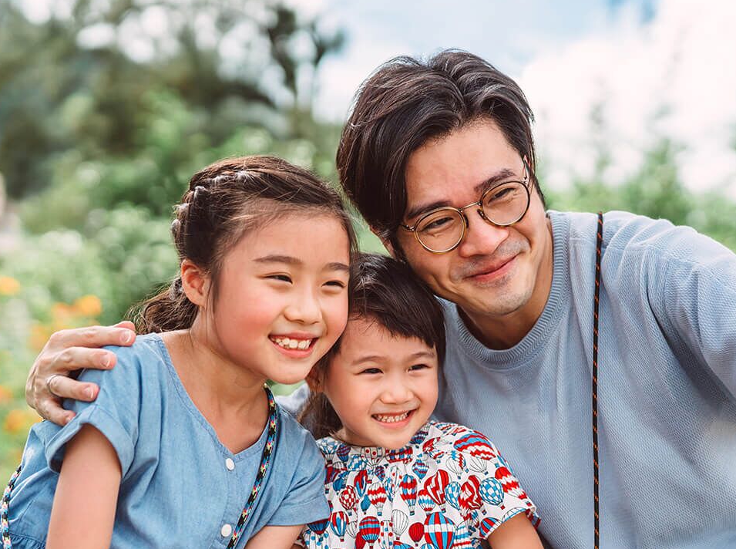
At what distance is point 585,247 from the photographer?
7.24 ft

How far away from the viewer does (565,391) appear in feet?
7.11

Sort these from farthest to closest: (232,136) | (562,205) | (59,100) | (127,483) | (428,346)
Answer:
(59,100) > (232,136) > (562,205) > (428,346) > (127,483)

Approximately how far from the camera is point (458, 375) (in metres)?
2.36

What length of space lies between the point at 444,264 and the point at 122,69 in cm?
829

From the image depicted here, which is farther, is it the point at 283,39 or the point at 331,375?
the point at 283,39

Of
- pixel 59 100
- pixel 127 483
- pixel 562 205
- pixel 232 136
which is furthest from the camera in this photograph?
pixel 59 100

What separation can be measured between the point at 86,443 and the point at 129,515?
0.54ft

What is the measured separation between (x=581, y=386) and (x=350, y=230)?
647mm

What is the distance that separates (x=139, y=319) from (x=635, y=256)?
3.84ft

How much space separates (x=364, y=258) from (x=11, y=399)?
3306 millimetres

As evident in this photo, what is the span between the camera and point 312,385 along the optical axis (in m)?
2.21

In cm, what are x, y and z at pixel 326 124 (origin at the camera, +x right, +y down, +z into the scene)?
(-37, -135, 875)

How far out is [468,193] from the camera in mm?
2102

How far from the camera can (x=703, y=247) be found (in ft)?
6.50

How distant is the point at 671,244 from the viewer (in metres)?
2.03

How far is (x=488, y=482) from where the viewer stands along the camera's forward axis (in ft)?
6.67

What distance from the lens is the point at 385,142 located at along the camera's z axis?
2.16 m

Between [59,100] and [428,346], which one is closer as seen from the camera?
[428,346]

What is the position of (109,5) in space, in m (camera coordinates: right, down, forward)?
(-2.23, -2.33, 8.60)

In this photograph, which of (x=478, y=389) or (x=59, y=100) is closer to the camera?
(x=478, y=389)

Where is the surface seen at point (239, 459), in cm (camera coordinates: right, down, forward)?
(-26, 37, 195)

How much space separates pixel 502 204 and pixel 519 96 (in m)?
0.32
